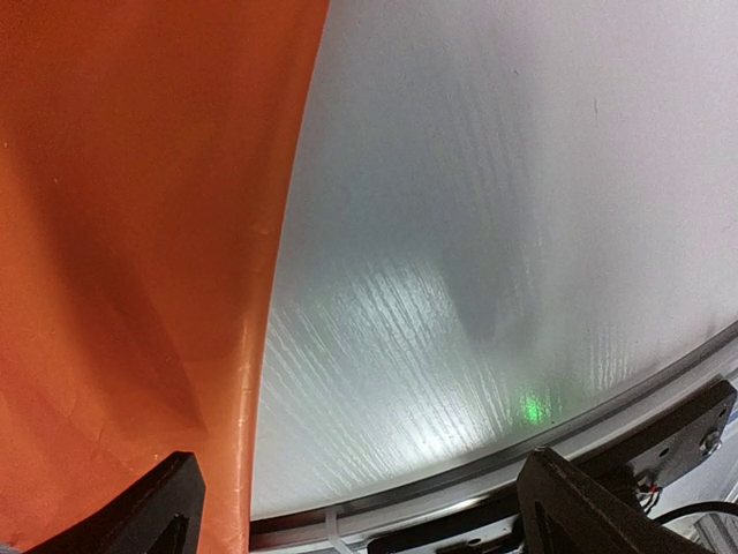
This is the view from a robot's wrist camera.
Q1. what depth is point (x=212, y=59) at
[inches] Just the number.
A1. 3.0

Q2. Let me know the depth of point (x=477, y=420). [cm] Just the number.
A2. 13.9

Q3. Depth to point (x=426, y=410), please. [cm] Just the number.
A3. 13.3

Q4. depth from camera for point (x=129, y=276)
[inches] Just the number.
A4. 3.8

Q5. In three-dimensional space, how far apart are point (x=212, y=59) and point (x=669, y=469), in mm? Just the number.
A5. 268

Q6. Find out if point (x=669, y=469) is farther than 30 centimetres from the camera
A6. nope

